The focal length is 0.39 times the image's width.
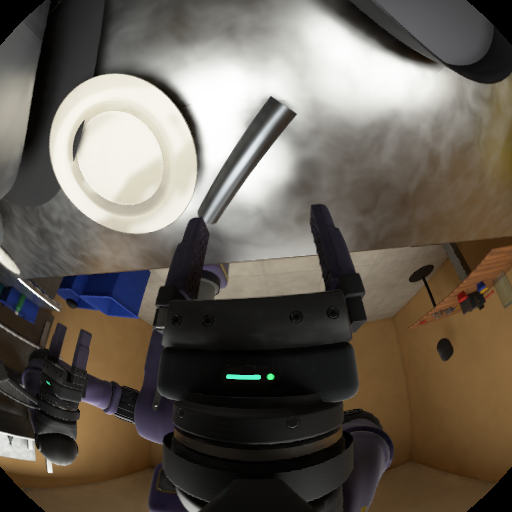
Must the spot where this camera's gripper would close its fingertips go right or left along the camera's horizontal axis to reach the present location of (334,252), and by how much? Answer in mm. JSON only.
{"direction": "right", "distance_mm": 37}

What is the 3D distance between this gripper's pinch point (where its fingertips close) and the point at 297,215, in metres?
0.170

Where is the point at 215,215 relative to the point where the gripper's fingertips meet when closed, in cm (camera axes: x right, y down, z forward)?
(-5.2, -2.7, 11.7)

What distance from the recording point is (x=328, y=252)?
93 millimetres

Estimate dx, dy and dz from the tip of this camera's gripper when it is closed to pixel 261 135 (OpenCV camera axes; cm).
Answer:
(0.4, -9.0, 3.7)

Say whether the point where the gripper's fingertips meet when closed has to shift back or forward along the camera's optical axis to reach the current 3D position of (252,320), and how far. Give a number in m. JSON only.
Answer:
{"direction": "back", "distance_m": 0.062}

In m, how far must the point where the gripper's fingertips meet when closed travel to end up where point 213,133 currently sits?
0.135

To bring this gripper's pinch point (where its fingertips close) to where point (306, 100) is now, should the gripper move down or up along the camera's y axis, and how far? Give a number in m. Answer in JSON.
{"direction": "up", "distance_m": 0.136}

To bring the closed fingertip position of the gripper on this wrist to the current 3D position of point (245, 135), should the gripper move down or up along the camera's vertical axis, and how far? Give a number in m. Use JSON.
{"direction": "up", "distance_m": 0.095}

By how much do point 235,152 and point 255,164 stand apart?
0.98 inches

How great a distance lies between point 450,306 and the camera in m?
1.087

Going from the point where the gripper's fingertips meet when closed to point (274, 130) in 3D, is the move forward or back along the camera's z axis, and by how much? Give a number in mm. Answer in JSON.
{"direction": "forward", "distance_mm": 34}

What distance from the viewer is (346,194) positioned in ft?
0.822

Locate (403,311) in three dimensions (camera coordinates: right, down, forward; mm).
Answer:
(2795, 1052, 2965)

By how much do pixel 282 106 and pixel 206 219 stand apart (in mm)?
162

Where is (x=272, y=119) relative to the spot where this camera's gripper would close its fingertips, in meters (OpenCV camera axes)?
(0.014, -0.101, 0.024)

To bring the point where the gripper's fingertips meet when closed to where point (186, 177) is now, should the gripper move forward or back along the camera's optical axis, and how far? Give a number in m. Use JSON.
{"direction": "forward", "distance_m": 0.084}

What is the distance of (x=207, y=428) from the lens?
3.6cm

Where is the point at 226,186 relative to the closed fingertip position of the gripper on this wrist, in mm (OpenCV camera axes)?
(-33, -53, 83)
